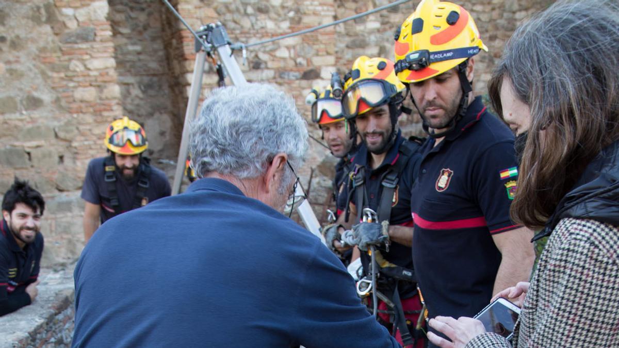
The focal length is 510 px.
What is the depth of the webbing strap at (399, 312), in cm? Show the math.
Edge pixels: (395, 285), (412, 344)
Actual size: about 36.4 cm
Size in pixels = sqrt((412 - 395)^2 + (344 - 285)^2) = 61 px
Distance = focal length * actual size / size in pixels = 510 * 36.4 / 61 = 304.3 cm
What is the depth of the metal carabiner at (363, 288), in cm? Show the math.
Edge pixels: (363, 277), (363, 297)
Actual size: about 12.6 cm
Size in pixels = 297 - 277 = 20 px
Distance = focal length * actual size / size in pixels = 510 * 12.6 / 20 = 321.3 cm
